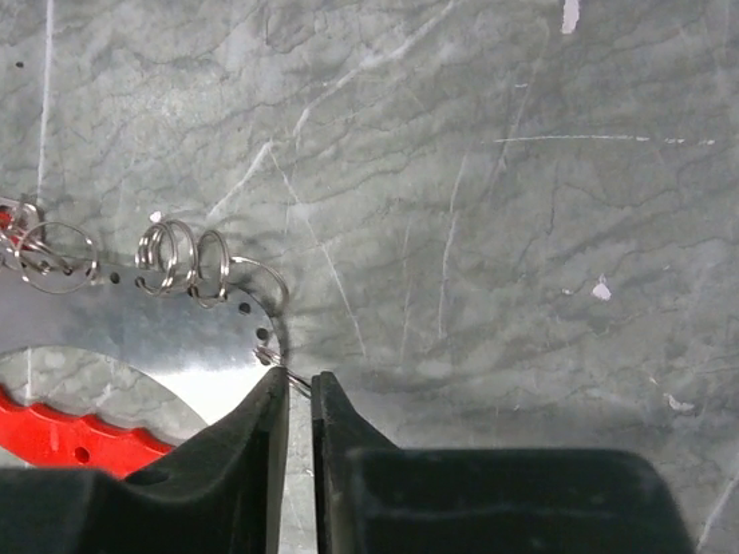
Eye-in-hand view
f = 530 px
The horizontal offset in the image from the tool tip to the white scrap @ 680,407 is 9.6 centimeters to the right.
From the viewpoint of this photo, the white scrap @ 680,407 is 13.5 centimeters away.
